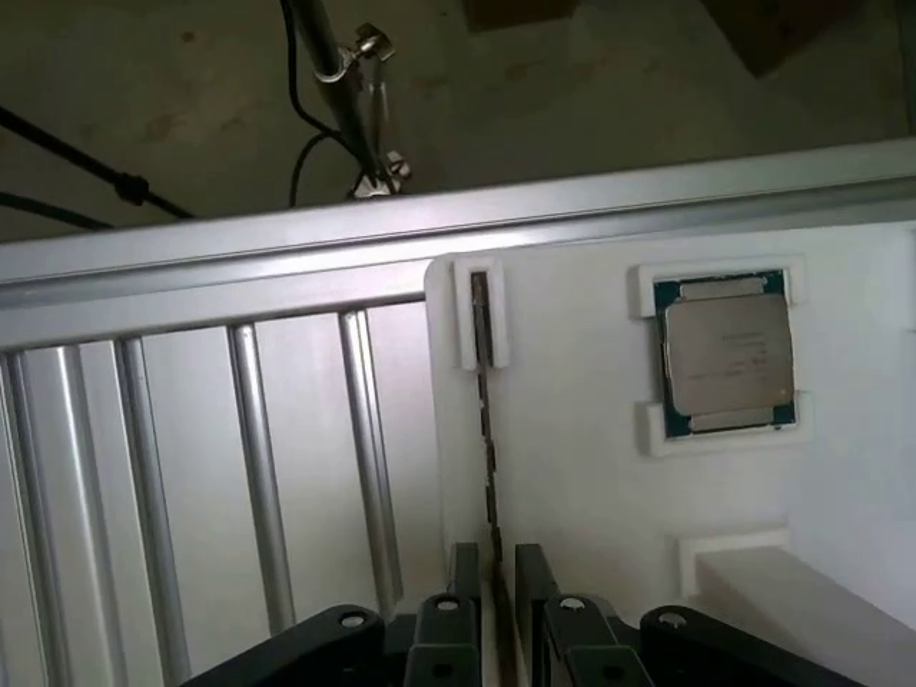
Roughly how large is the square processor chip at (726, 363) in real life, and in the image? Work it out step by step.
Actual size ≈ 5.1 cm
Edges: (719, 277), (732, 428)
Apparent size = sqrt((732 - 719)^2 + (428 - 277)^2) = 152 px
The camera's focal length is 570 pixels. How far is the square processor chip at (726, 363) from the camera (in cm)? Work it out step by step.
Depth = focal length * actual size / apparent size = 570 * 5.1 / 152 = 19.1 cm
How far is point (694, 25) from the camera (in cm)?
106.9
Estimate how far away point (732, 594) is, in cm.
17.5
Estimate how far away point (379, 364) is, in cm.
20.2
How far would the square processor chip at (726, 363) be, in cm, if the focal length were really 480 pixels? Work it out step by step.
Depth = focal length * actual size / apparent size = 480 * 5.1 / 152 = 16.1 cm
